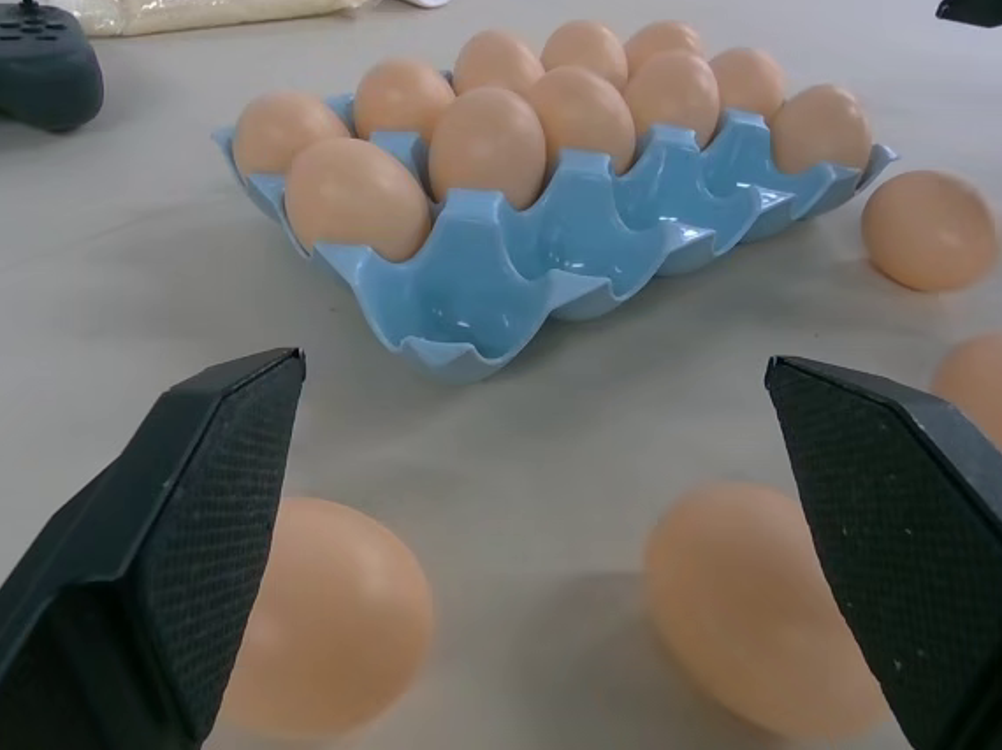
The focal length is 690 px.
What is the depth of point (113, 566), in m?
0.06
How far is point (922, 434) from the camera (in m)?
0.07
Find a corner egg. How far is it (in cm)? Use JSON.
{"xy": [491, 144], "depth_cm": 21.1}
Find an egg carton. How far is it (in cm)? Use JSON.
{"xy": [459, 310], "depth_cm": 19.4}
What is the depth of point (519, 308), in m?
0.18
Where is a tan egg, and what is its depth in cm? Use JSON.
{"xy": [350, 192], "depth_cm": 19.1}
